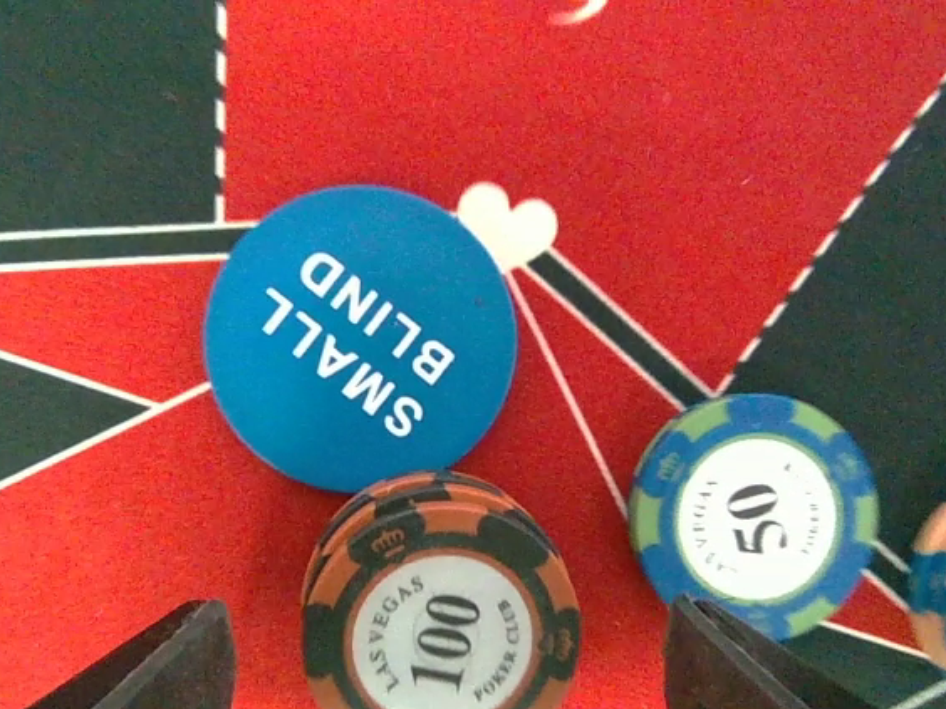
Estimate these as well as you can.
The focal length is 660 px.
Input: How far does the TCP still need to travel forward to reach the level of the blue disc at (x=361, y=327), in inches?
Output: 1.0 inches
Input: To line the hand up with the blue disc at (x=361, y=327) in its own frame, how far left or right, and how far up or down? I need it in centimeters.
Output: left by 1.4 centimeters / up by 3.9 centimeters
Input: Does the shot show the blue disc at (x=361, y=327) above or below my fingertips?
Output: above
